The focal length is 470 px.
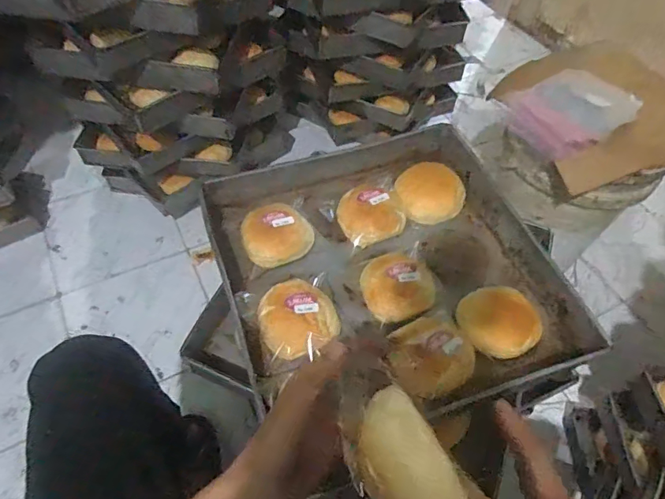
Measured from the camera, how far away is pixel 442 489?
0.243 meters

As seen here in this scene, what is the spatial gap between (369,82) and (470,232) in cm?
64.6

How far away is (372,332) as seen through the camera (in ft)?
1.929

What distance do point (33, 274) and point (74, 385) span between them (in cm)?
73.9

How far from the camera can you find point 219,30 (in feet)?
2.952

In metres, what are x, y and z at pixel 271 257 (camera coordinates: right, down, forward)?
(-0.080, 0.011, 0.618)

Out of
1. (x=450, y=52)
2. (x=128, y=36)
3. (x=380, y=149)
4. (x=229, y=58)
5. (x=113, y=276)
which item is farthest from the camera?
(x=450, y=52)

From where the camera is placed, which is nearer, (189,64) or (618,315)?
(189,64)

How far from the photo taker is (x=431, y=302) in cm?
60.5

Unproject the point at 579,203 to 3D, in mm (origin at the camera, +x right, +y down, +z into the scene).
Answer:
(475, -89, 895)

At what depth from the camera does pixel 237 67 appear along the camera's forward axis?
3.235ft

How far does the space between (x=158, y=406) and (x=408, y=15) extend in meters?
0.957

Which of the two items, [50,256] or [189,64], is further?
[50,256]

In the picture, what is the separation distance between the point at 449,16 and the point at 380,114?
0.918ft

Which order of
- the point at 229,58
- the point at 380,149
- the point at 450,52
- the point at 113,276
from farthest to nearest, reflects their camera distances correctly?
the point at 450,52 → the point at 113,276 → the point at 229,58 → the point at 380,149

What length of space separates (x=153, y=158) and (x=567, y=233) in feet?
2.961

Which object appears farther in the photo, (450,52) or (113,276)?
(450,52)

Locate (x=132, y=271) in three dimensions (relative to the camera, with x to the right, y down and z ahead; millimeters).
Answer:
(-460, 50, 1076)

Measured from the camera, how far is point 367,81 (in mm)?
1168

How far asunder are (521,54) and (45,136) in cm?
148.3

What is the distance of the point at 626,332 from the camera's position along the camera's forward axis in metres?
1.024

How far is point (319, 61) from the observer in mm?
1145

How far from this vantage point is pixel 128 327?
39.42 inches
